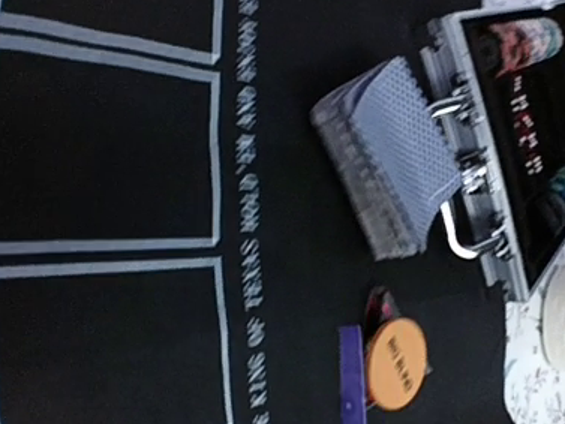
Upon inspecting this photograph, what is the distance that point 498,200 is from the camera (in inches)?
12.21

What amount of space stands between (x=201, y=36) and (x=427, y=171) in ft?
0.438

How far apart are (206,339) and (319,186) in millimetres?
93

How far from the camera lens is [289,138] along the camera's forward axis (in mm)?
236

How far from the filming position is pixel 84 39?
17.4 cm

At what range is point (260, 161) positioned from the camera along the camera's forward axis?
0.734 ft

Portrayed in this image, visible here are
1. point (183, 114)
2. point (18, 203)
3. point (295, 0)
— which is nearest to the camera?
point (18, 203)

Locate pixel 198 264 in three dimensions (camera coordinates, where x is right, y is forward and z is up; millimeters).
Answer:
(-33, 200, -20)

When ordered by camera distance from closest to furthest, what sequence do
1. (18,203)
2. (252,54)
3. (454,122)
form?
(18,203) < (252,54) < (454,122)

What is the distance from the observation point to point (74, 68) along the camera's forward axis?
0.171m

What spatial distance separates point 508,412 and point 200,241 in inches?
11.75

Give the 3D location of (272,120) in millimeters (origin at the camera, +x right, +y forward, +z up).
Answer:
(-5, 230, 41)

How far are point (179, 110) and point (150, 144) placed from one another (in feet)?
0.063

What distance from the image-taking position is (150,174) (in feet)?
0.620

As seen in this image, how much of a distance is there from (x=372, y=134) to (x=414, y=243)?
5.8 cm

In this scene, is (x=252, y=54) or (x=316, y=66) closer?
(x=252, y=54)

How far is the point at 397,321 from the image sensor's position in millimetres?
256

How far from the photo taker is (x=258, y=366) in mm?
213

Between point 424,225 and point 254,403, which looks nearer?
point 254,403

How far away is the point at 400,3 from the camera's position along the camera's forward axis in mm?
305

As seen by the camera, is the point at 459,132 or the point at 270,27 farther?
the point at 459,132

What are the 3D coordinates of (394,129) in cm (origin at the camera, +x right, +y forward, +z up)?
(5.4, 24.3, 4.1)

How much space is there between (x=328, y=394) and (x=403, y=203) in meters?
0.101
